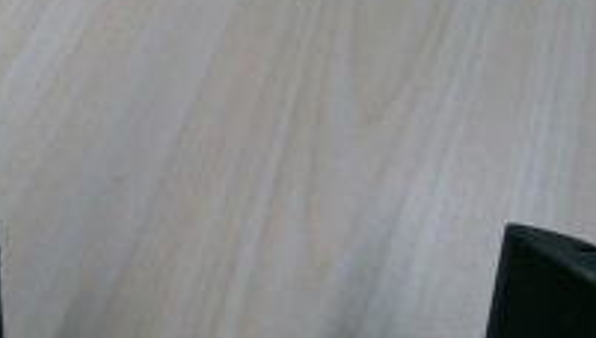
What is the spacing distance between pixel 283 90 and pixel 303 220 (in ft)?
0.108

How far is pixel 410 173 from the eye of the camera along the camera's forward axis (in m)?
0.147

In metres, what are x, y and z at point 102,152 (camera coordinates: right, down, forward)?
(-0.041, -0.004, 0.132)

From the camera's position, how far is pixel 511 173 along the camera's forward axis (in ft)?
0.503

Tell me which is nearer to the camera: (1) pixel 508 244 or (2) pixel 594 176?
(1) pixel 508 244

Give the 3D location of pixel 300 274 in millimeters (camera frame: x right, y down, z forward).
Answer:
(0, 21, 129)

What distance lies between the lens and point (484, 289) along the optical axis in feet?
0.450

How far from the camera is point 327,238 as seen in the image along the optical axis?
13.4 centimetres

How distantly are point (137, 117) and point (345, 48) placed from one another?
0.054 m

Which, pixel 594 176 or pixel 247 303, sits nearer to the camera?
pixel 247 303

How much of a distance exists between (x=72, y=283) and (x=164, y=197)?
0.026 metres

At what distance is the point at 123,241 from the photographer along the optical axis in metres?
0.123

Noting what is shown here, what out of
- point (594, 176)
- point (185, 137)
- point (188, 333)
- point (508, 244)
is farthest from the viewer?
point (594, 176)

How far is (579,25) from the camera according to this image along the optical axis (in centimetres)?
18.2

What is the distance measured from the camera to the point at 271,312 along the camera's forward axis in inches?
4.86

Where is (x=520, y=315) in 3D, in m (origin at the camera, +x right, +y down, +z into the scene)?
(0.030, 0.020, 0.093)

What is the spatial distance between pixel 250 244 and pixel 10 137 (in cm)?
5.5

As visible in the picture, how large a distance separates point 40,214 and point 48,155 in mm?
14

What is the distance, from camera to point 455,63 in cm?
16.6

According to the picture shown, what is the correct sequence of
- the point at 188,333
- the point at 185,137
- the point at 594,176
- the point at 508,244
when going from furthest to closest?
the point at 594,176, the point at 185,137, the point at 188,333, the point at 508,244

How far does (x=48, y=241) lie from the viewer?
0.119m

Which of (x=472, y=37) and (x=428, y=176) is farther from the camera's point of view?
(x=472, y=37)

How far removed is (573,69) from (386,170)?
0.199 feet
